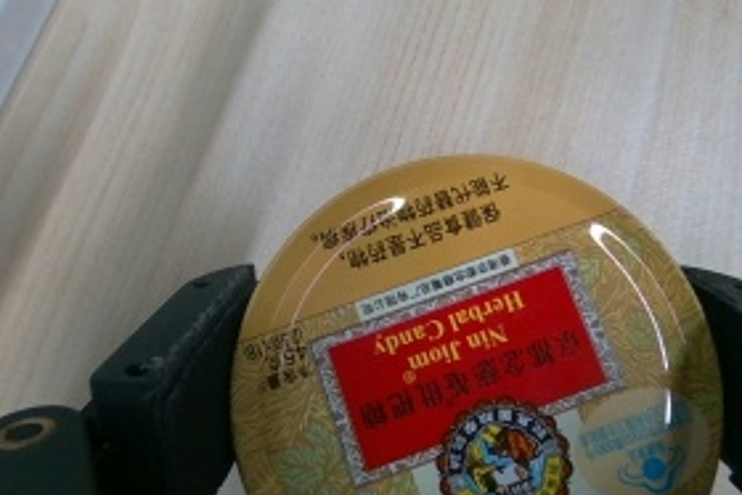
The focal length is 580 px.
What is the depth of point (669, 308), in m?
0.078
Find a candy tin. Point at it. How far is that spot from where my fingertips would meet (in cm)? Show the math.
Where the fingertips would meet: at (465, 297), depth ≈ 11.2 cm
Candy tin: at (478, 390), depth ≈ 7.5 cm
Ahead = object depth - fingertip depth = 7.5 - 11.2 = -3.7 cm
Right of the fingertips ≈ -0.2 cm
Down from the fingertips ≈ 1.0 cm
Distance = √(ahead² + right² + down²) = √((-3.7)² + (-0.2)² + 1.0²) = 3.8 cm
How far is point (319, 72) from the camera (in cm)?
12.6
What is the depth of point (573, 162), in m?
0.122
